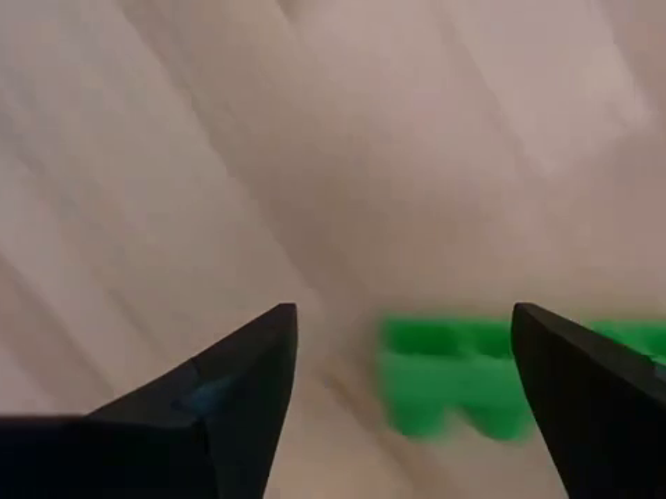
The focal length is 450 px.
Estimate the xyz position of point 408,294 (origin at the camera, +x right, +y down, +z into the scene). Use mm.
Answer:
(30, 18, 177)

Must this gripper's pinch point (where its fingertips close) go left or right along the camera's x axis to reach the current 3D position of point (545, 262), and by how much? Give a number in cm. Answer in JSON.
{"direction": "right", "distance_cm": 6.4}

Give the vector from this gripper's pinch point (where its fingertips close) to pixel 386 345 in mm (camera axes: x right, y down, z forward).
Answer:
(3, 20, 74)

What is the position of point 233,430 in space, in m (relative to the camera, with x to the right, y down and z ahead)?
(-0.014, 0.026, 0.067)

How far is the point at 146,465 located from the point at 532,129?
0.159m

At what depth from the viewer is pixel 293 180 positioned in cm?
17.0

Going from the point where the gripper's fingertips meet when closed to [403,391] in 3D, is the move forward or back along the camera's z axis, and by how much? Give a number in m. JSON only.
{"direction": "forward", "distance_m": 0.044}

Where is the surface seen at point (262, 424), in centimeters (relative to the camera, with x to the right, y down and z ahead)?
(-1.2, 3.0, 7.9)

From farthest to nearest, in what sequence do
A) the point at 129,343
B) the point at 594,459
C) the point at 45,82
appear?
the point at 129,343 > the point at 45,82 > the point at 594,459

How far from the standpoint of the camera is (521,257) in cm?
17.0

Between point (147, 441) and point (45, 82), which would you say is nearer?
point (147, 441)

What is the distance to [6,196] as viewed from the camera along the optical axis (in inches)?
7.09

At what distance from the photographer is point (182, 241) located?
0.587 ft

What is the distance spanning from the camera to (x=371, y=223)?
0.563ft

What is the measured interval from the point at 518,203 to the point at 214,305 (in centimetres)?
12.5

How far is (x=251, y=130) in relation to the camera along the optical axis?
0.548 feet

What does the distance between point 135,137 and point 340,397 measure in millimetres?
129

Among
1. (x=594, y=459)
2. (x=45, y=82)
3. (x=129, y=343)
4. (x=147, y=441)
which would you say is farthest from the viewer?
(x=129, y=343)

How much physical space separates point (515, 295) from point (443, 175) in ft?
0.184

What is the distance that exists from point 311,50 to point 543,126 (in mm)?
87

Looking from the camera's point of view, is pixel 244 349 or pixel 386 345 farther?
pixel 386 345

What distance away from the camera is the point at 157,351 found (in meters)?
0.191

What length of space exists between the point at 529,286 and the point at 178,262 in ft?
0.452

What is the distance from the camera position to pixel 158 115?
16.9 centimetres

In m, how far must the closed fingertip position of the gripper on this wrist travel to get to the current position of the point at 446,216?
0.072

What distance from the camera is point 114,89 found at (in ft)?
0.550

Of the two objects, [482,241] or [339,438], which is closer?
[482,241]
